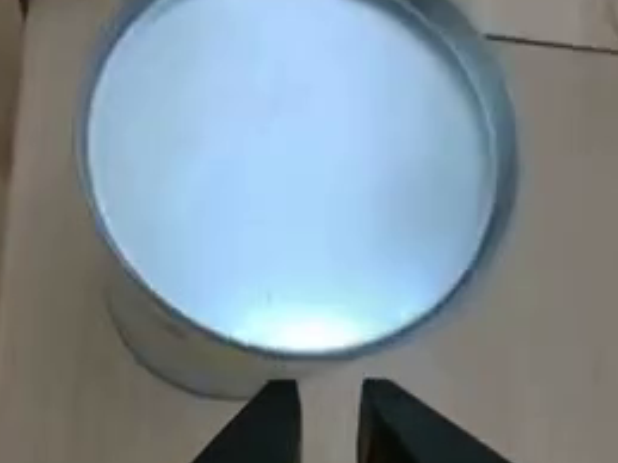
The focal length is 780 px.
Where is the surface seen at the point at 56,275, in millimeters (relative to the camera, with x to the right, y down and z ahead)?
(-69, 12, 205)

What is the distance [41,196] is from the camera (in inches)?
8.33

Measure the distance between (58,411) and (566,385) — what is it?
0.583 feet

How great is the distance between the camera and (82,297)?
0.204 m

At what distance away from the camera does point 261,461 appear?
76 millimetres

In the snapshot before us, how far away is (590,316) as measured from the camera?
288 mm

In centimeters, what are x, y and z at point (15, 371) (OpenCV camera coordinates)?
(-7.6, 3.6, 19.3)

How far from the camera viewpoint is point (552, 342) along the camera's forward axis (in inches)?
11.06

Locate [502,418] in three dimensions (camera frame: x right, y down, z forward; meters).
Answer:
(0.066, 0.065, 0.266)

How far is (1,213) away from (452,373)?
0.536 ft

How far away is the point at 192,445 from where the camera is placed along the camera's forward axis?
193mm

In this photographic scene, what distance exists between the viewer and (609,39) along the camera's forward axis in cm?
33.5

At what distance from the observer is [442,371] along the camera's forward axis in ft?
0.875

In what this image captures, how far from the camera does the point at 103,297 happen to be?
201 mm

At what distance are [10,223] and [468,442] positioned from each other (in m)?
0.162
